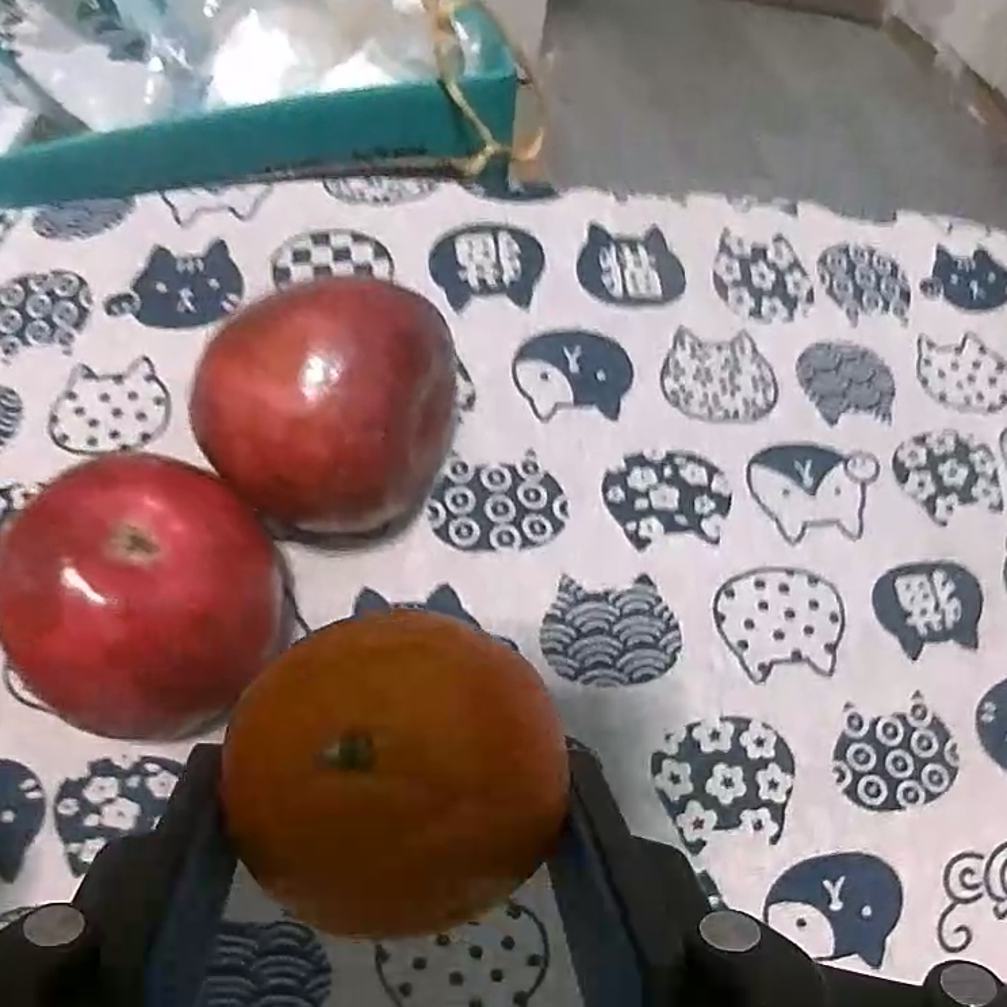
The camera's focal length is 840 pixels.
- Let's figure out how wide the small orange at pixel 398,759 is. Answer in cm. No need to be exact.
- 4 cm
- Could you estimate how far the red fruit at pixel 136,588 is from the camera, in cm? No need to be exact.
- 17 cm
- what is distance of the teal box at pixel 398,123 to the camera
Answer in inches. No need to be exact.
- 15 in
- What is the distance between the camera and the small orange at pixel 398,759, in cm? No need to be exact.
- 9 cm
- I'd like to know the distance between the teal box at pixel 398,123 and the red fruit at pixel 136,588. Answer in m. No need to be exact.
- 0.32 m
